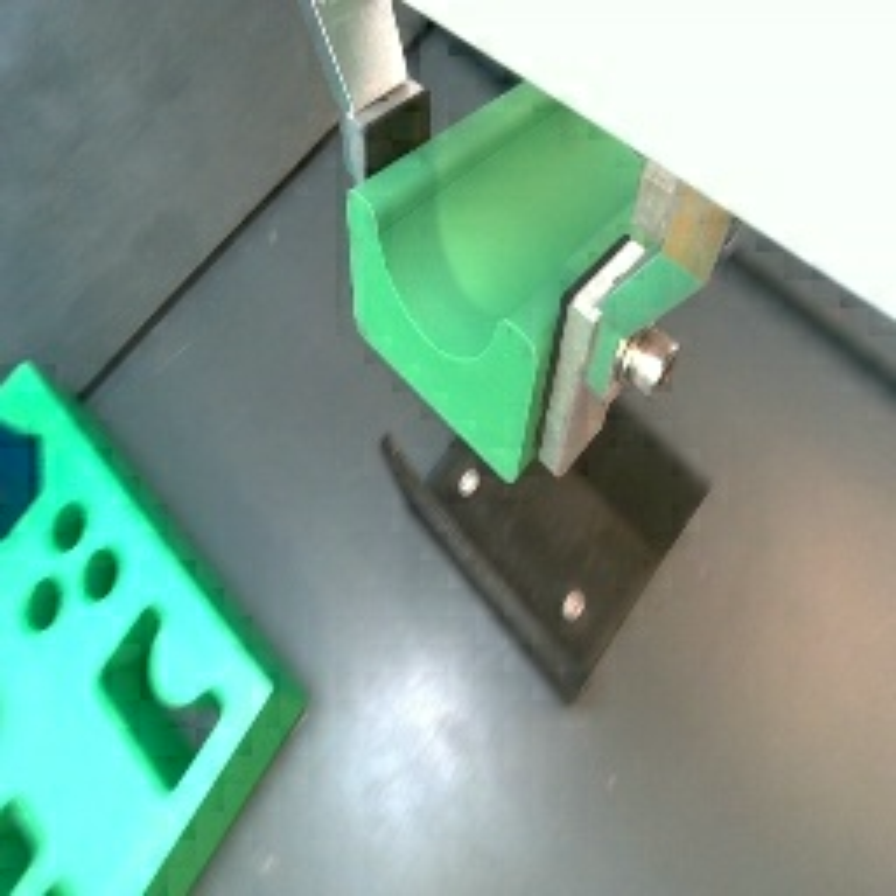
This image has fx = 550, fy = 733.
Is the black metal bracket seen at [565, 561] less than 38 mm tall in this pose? nope
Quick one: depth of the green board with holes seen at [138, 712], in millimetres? around 276 mm
